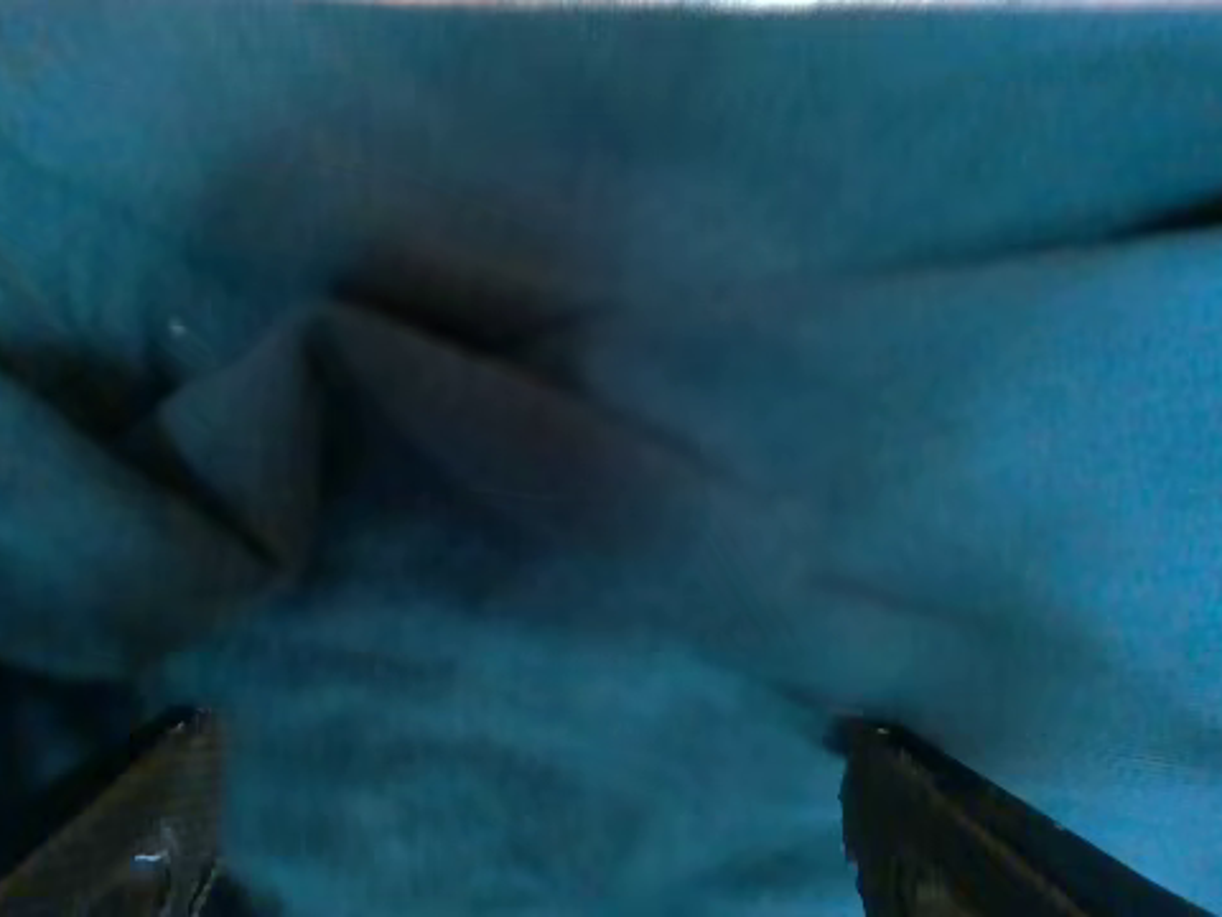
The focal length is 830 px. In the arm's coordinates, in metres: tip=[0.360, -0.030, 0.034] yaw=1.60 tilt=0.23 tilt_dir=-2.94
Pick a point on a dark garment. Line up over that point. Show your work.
Dark garment: at (540, 398)
Where the gripper would land: (537, 690)
Error right in the picture ≈ 0.000 m
Error up in the picture ≈ 0.039 m
Picture right, in the arm's axes = (cos(yaw), sin(yaw)) = (cos(1.60), sin(1.60)) = (-0.029, 1.000)
Picture up, in the arm's axes = (-sin(yaw), cos(yaw)) = (-1.000, -0.029)
Move = error right × picture right + error up × picture up = 0.000 × (-0.029, 1.000) + 0.039 × (-1.000, -0.029) = (-0.039, -0.001) m
New position = tip + move = (0.360, -0.030) + (-0.039, -0.001) = (0.321, -0.031) m
Distance to move = √((-0.039)² + (-0.001)²) = 0.039 m
Already lined up (within 0.02 m)? 0.039 ≥ 0.02, so no
